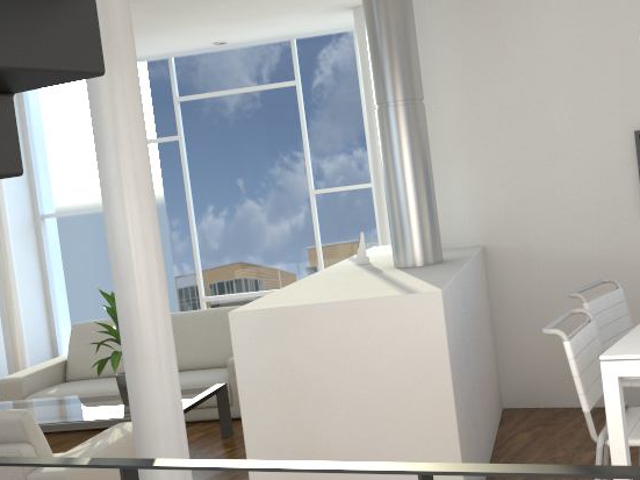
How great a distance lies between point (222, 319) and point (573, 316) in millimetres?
2337

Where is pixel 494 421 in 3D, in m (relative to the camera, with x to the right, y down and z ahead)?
(0.80, 0.83, 4.71)

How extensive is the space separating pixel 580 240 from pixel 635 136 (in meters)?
0.57

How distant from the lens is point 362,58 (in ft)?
22.4

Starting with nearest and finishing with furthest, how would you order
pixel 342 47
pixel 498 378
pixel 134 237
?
1. pixel 134 237
2. pixel 498 378
3. pixel 342 47

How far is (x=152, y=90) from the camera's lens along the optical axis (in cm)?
832

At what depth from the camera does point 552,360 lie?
5092 millimetres

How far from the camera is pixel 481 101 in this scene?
5.14 meters

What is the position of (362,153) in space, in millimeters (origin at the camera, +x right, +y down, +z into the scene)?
(334, -665, 7957)

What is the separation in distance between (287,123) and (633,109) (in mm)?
3751

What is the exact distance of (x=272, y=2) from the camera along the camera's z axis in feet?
20.9

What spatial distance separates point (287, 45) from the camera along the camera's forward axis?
804cm

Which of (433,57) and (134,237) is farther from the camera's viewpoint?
(433,57)

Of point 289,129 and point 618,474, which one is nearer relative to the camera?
point 618,474

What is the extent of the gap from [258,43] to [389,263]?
3.64m

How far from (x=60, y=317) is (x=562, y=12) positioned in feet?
17.4

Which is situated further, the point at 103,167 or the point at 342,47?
the point at 342,47

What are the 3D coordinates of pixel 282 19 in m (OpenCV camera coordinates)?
(-0.25, -1.50, 7.01)

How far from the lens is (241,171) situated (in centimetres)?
820

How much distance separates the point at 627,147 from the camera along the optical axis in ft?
15.7

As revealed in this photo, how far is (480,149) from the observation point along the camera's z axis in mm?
5163

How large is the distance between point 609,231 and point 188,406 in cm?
217

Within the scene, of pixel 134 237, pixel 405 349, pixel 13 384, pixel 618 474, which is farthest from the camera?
pixel 13 384
